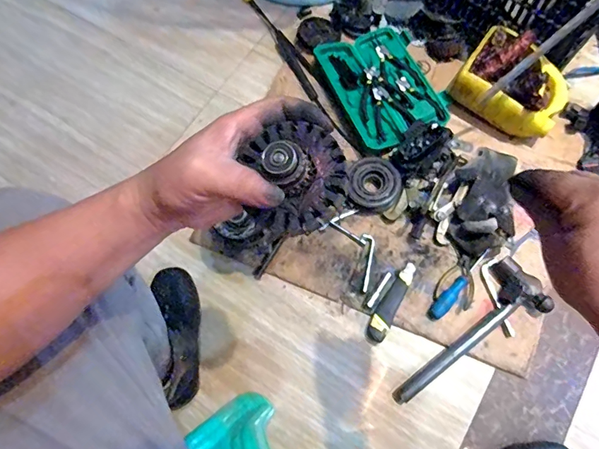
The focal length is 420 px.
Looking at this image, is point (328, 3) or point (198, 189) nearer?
point (198, 189)

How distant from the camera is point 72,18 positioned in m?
1.106

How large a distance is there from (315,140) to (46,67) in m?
1.070

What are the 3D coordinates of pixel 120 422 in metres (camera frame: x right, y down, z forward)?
(-0.165, 0.184, 0.408)

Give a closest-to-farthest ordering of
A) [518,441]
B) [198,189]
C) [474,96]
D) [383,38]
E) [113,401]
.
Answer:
[198,189] → [113,401] → [518,441] → [474,96] → [383,38]

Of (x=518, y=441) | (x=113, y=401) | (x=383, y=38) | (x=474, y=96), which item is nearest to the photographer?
(x=113, y=401)

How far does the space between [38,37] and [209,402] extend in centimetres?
94.6

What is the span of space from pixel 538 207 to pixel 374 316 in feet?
1.754

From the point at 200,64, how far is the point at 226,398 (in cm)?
77.1

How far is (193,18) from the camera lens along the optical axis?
3.662 feet

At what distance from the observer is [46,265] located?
12.36 inches

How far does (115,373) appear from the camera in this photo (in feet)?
1.345

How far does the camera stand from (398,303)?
0.797 m

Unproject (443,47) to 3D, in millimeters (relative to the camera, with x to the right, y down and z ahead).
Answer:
(342, -420, 976)

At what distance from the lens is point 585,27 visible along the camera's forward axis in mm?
974

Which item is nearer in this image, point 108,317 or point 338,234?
point 108,317

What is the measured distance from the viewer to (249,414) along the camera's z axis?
27.32 inches

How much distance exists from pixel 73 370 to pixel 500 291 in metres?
0.696

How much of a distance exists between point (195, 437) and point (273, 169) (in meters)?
0.465

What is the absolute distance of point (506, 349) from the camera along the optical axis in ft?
2.469

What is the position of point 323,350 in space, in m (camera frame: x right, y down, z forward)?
(0.047, 0.236, 0.789)

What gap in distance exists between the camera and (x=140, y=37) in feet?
3.611
